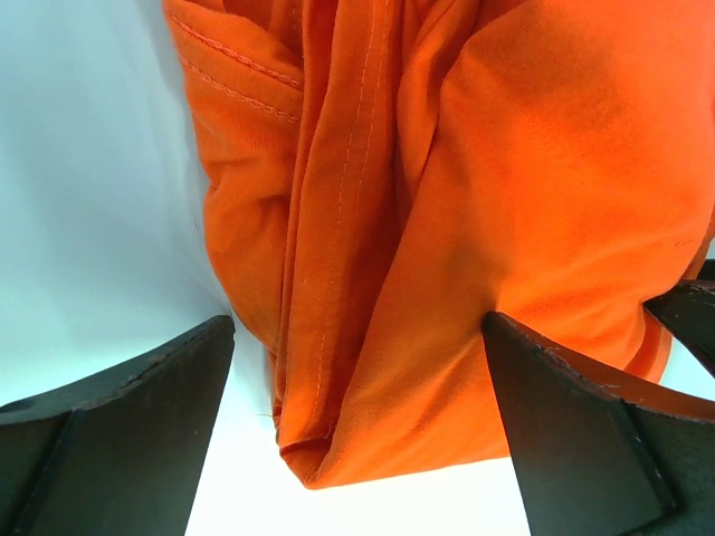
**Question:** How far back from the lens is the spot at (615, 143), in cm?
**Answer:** 10.8

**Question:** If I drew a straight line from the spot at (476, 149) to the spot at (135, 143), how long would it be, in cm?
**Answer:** 8.9

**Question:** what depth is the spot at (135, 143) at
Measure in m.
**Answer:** 0.118

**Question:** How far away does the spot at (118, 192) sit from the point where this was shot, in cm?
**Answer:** 12.1

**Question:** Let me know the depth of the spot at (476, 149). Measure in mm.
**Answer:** 104

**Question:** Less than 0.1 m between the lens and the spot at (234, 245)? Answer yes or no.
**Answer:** no

